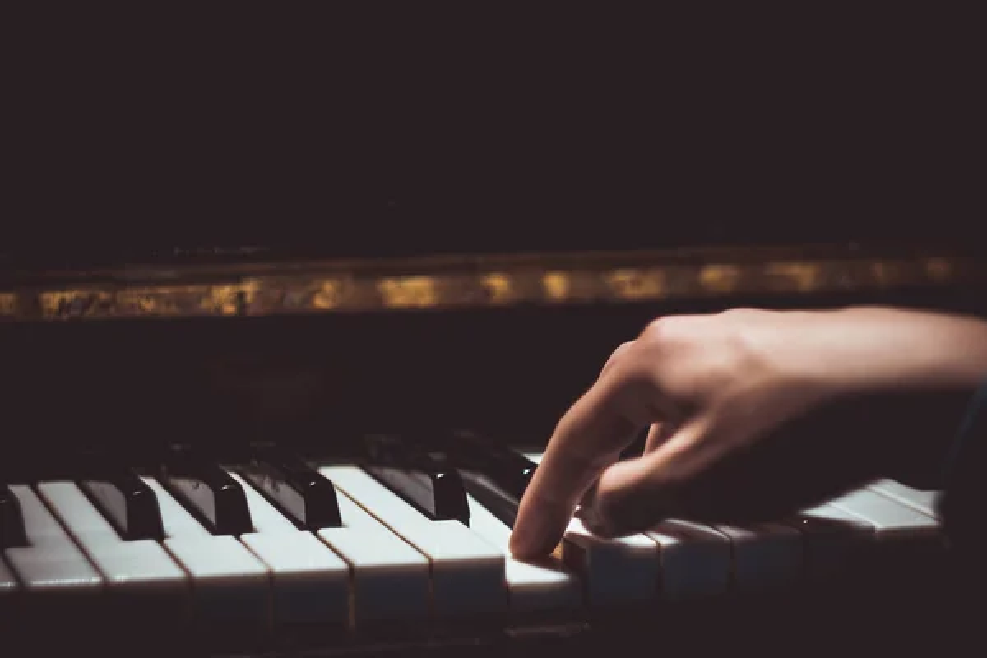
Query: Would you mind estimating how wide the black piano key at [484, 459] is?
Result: The real-world width of the black piano key at [484, 459] is close to 0.5in.
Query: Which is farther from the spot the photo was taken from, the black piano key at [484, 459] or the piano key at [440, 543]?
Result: Of the black piano key at [484, 459] and the piano key at [440, 543], the camera is farther from the black piano key.
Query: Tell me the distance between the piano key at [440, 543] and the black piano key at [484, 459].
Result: As the crow flies, the piano key at [440, 543] to the black piano key at [484, 459] is 4.2in.
